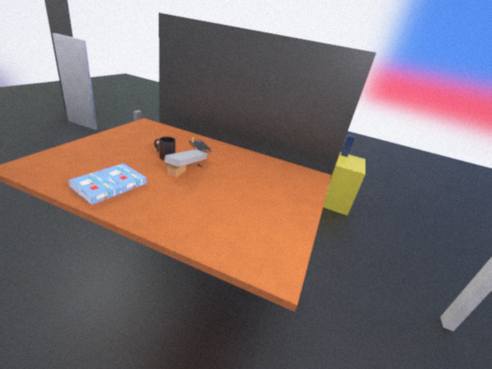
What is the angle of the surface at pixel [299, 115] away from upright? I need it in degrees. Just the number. 0
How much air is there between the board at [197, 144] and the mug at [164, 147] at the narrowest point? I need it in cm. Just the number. 12.0
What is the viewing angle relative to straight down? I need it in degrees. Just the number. 60
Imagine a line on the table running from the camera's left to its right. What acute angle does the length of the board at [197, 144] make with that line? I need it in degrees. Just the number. 58
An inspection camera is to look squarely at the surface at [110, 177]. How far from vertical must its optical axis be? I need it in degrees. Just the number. 0
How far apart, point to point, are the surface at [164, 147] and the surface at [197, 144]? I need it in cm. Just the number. 24.0
